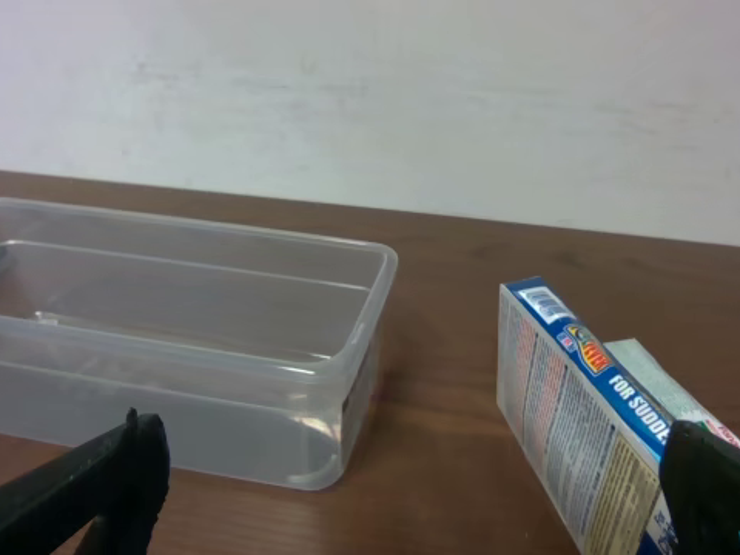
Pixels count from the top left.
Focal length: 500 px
the container at <107, 310> L/R = left
depth to the container at <107, 310> (millimeters) = 385
